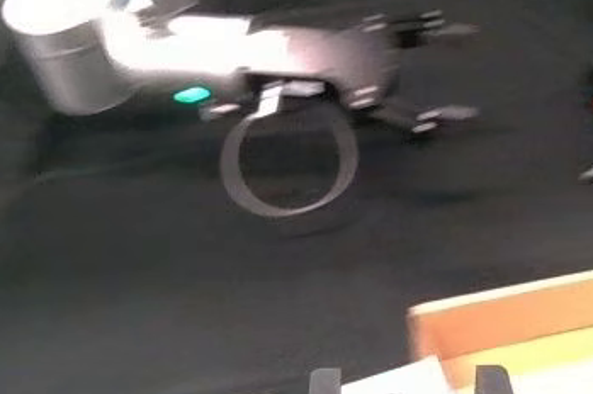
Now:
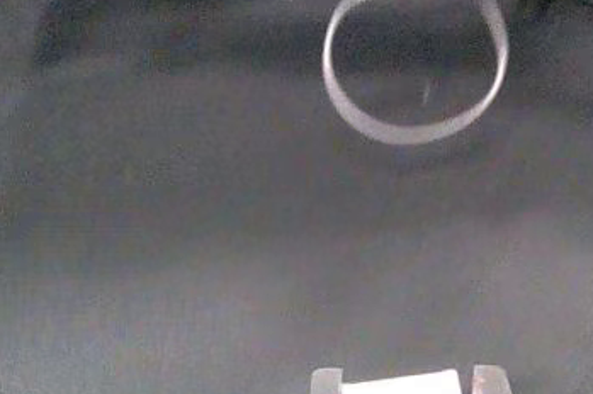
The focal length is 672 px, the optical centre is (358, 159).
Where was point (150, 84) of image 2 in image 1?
[115, 183]
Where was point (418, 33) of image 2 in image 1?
[314, 148]
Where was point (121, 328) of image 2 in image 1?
[83, 340]
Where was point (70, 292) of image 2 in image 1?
[49, 319]
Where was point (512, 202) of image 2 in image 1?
[360, 259]
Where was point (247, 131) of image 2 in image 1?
[182, 215]
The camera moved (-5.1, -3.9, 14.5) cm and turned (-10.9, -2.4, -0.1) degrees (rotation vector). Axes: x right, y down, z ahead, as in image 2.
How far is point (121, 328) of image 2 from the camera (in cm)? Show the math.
In image 1: (83, 340)
Lens distortion: small
Without the rotation = (83, 340) rotated by (10.9, 2.4, 0.1) degrees = (123, 206)
Shift in y = 206 - 328 = -122 px
Pixels from centre = 206 - 159 = 47 px
Depth = (focal length * move down - pixels from centre * move ahead) / shift = (672 * (-3.9) - 47 * 14.5) / (-122) = (-2620.8 - 681.5) / (-122) = -3302.3 / (-122) = 27.1 cm
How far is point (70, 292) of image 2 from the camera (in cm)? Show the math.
In image 1: (49, 319)
Lens distortion: small
Without the rotation = (49, 319) rotated by (10.9, 2.4, 0.1) degrees = (90, 186)
Shift in y = 186 - 292 = -106 px
Pixels from centre = 186 - 159 = 27 px
Depth = (focal length * move down - pixels from centre * move ahead) / shift = (672 * (-3.9) - 27 * 14.5) / (-106) = (-2620.8 - 391.5) / (-106) = -3012.3 / (-106) = 28.4 cm
